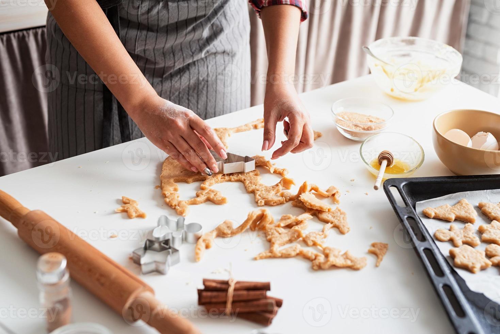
Query: Of the glass bowl with honey at column 398, row 149 and the bundle of cinnamon sticks, which one is farther from the camera?
Result: The glass bowl with honey
Query: How long is the bundle of cinnamon sticks, as best you can tell?
Result: Approx. 0.11 metres
Query: Please tell me the depth of the glass mixing bowl at column 413, row 66 as seen from the camera.
Result: Approx. 1.38 metres
Query: Estimate, in the real 3D scene, the distance from the bundle of cinnamon sticks at column 241, row 300 to the glass mixing bowl at column 413, row 66.
Result: Approx. 0.72 metres
Query: gripper aperture needed for the glass bowl with honey at column 398, row 149?
Result: Approx. 0.12 metres
